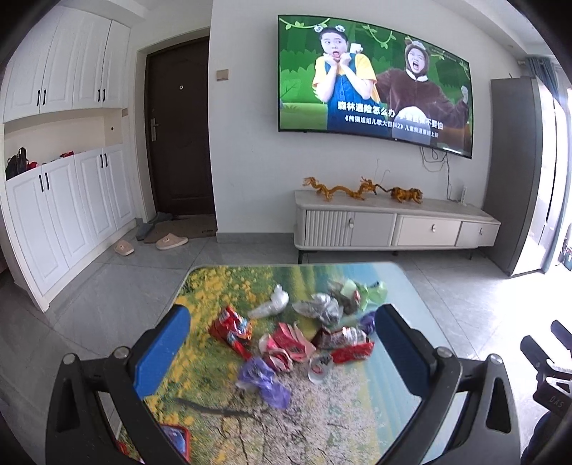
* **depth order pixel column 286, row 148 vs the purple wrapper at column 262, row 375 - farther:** pixel column 286, row 148
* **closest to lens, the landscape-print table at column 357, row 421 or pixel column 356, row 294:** landscape-print table at column 357, row 421
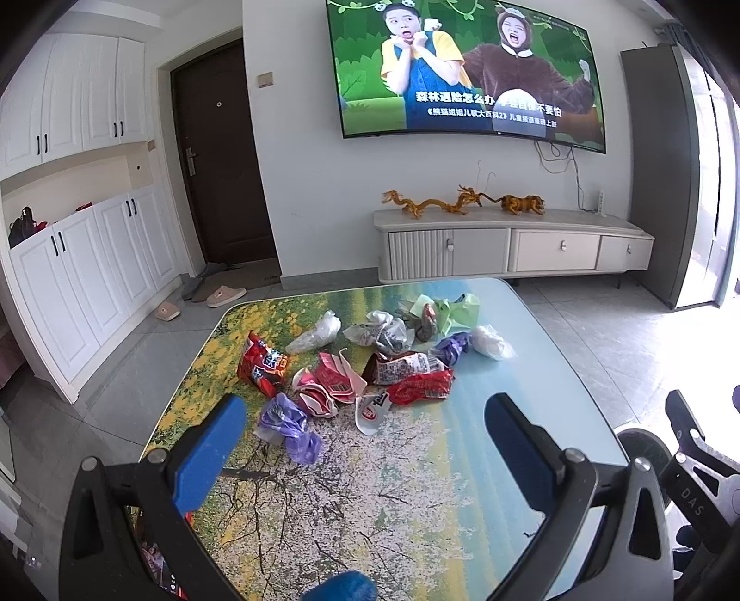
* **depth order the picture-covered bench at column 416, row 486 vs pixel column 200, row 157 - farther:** pixel column 200, row 157
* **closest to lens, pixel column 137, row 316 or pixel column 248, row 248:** pixel column 137, row 316
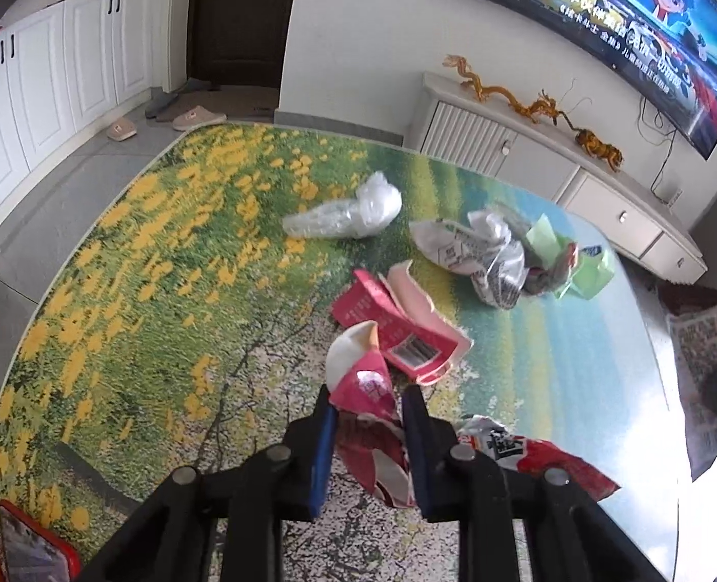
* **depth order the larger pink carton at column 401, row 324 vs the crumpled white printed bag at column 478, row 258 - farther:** crumpled white printed bag
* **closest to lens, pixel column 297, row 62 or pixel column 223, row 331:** pixel column 223, row 331
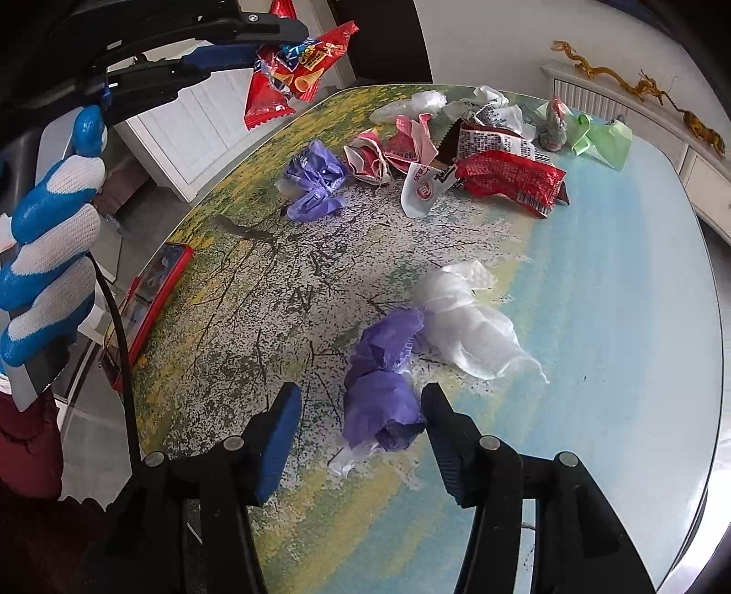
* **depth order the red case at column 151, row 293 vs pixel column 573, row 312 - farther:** red case at column 151, row 293
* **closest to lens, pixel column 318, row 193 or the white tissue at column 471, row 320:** white tissue at column 471, row 320
